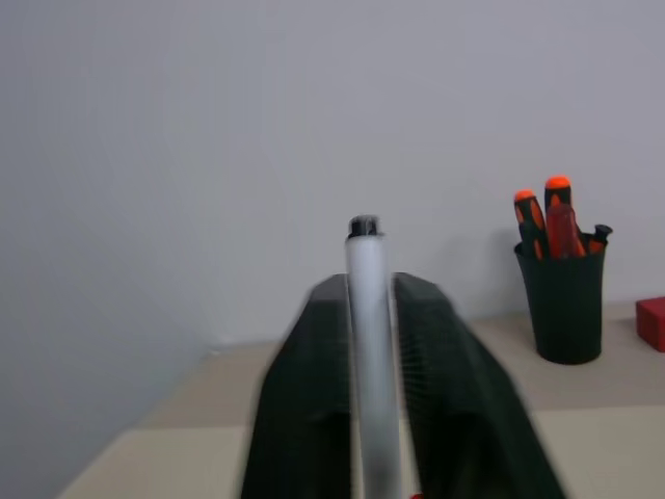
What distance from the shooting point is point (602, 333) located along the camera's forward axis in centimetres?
43.0

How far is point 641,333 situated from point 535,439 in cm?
49.5

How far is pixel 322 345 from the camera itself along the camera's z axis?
0.229 feet

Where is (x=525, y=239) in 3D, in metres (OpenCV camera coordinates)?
(0.198, -0.012, 0.423)

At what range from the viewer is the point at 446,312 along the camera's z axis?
0.074m

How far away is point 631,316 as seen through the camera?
48.8 centimetres

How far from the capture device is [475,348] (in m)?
0.068

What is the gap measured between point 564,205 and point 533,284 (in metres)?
0.089

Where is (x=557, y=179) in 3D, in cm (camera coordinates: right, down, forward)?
(23.1, -7.4, 42.0)

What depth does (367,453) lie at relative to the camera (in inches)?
3.67

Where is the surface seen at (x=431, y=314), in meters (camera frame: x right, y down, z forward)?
(0.018, 0.011, 0.074)

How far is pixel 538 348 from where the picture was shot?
1.488 feet

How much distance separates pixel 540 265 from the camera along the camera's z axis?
16.33 inches

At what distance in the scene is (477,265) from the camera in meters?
0.541
